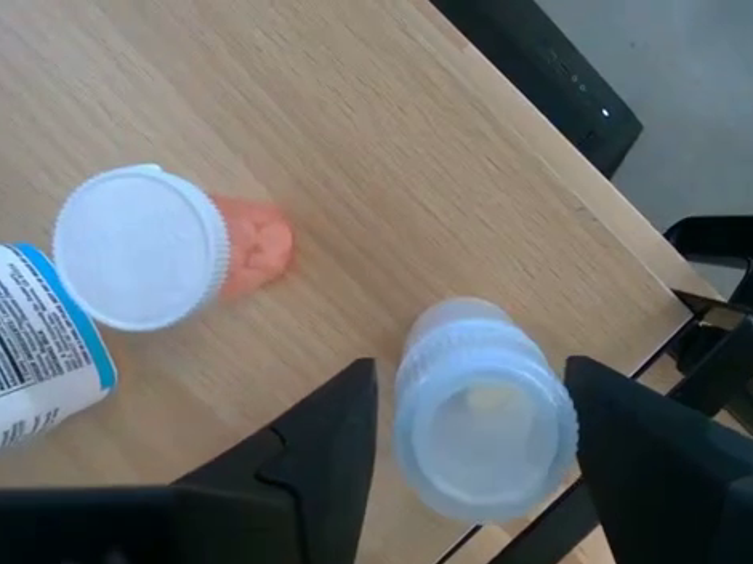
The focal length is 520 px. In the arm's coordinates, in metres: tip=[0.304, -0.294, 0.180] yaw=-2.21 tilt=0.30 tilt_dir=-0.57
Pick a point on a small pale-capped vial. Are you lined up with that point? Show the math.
Small pale-capped vial: at (486, 407)
Going straight down, the gripper lands at: (482, 378)
Gap right in the picture ≈ -0.001 m
Gap up in the picture ≈ -0.001 m
Picture right, in the arm's axes = (cos(yaw), sin(yaw)) = (cos(-2.21), sin(-2.21)) = (-0.597, -0.803)
Picture up, in the arm's axes = (-sin(yaw), cos(yaw)) = (0.803, -0.597)
Move = gap right × picture right + gap up × picture up = -0.001 × (-0.597, -0.803) + (-0.001) × (0.803, -0.597) = (0.000, 0.001) m
New position = tip + move = (0.304, -0.294) + (0.000, 0.001) = (0.304, -0.293) m
Length of the move = √(0.000² + 0.001²) = 0.001 m
Lined up (within 0.02 m)? 0.001 < 0.02, so yes
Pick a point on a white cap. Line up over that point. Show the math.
White cap: at (148, 249)
Going straight down, the gripper lands at: (482, 378)
Gap right in the picture ≈ -0.055 m
Gap up in the picture ≈ 0.026 m
Picture right, in the arm's axes = (cos(yaw), sin(yaw)) = (cos(-2.21), sin(-2.21)) = (-0.597, -0.803)
Picture up, in the arm's axes = (-sin(yaw), cos(yaw)) = (0.803, -0.597)
Move = gap right × picture right + gap up × picture up = -0.055 × (-0.597, -0.803) + 0.026 × (0.803, -0.597) = (0.054, 0.029) m
New position = tip + move = (0.304, -0.294) + (0.054, 0.029) = (0.358, -0.265) m
Length of the move = √(0.054² + 0.029²) = 0.061 m
Lined up to begin with (within 0.02 m)? 0.061 ≥ 0.02, so no
